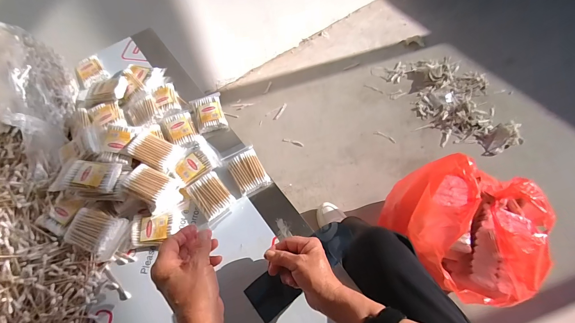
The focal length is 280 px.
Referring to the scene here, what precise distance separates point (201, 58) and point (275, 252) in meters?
0.870

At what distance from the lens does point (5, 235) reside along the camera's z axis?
420mm

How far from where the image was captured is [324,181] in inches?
39.10

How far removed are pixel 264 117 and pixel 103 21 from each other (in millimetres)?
589

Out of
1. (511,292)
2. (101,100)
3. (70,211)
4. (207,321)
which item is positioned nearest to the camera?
(207,321)

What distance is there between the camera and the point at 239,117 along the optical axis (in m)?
1.105

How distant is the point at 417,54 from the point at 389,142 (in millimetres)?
490

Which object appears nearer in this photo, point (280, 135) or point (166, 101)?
point (166, 101)

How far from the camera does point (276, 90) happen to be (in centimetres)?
118.7

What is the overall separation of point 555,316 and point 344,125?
938mm

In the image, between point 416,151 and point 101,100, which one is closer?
point 101,100

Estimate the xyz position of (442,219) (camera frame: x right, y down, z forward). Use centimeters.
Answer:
(34.2, 12.8, 60.9)

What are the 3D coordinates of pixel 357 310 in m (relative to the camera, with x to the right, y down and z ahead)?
(0.085, 0.179, 0.331)

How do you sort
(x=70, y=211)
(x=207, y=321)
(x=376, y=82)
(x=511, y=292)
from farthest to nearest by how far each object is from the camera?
(x=376, y=82)
(x=511, y=292)
(x=70, y=211)
(x=207, y=321)

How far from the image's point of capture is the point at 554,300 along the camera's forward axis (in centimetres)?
90.3

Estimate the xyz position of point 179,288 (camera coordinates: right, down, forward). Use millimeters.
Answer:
(-112, 131, 284)

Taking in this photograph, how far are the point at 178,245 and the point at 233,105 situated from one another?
0.875 metres

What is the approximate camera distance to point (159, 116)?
1.754 feet

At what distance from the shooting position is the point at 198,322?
272 mm

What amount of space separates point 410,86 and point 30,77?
120.3 centimetres

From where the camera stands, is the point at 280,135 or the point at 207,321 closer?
the point at 207,321

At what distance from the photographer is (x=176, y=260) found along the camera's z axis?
312 mm

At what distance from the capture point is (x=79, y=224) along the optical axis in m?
0.444
